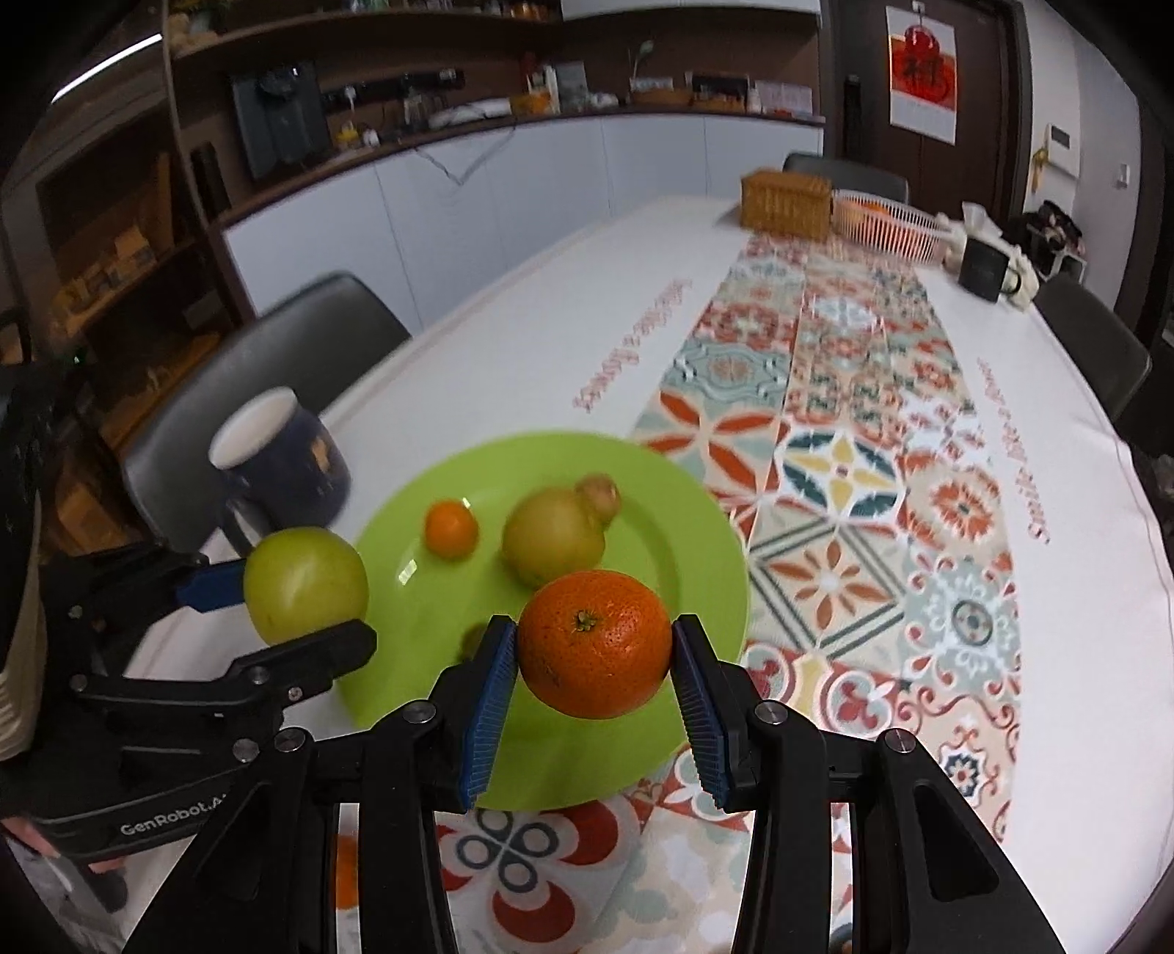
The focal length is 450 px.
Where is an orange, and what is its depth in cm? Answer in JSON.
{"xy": [593, 634], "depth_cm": 10.5}
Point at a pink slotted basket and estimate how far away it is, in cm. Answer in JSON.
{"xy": [878, 223], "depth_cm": 55.3}
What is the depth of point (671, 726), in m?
0.167
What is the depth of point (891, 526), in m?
0.237
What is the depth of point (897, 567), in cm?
22.0
